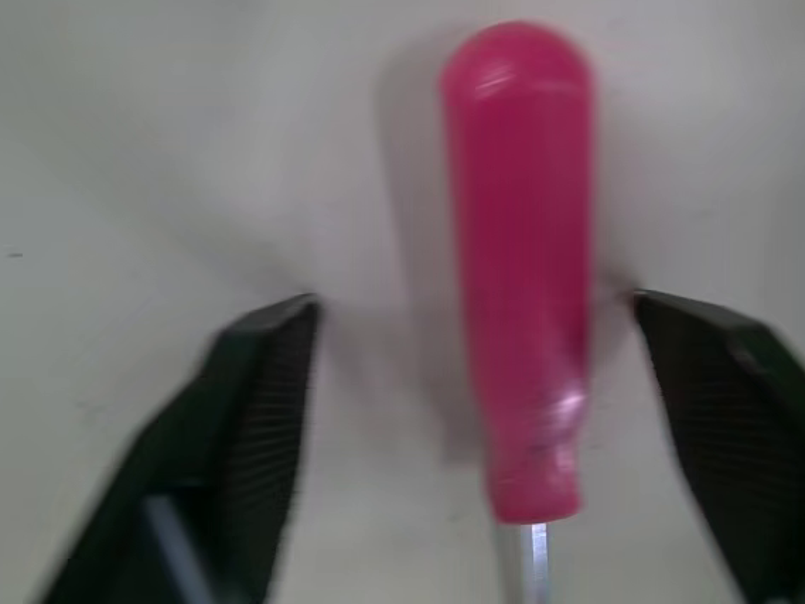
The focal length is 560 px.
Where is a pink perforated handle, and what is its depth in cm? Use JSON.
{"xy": [517, 84], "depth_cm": 7.2}
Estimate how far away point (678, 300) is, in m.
0.088
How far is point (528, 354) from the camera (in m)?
0.087
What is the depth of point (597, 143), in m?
0.085
